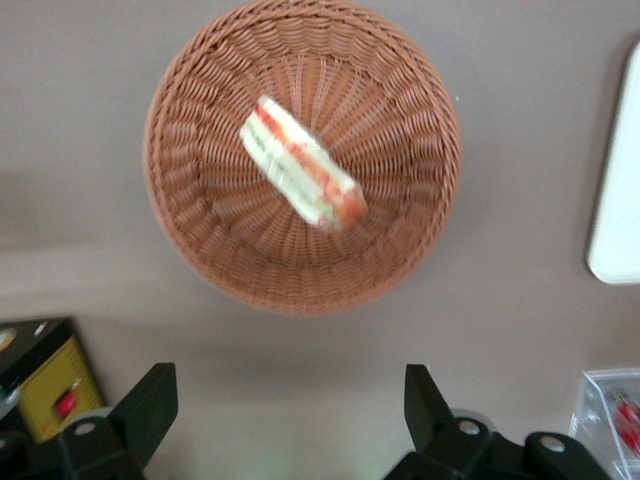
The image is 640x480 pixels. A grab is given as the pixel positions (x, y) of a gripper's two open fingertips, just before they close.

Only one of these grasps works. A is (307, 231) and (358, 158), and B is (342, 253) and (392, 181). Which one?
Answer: A

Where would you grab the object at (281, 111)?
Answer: [[289, 213], [347, 157]]

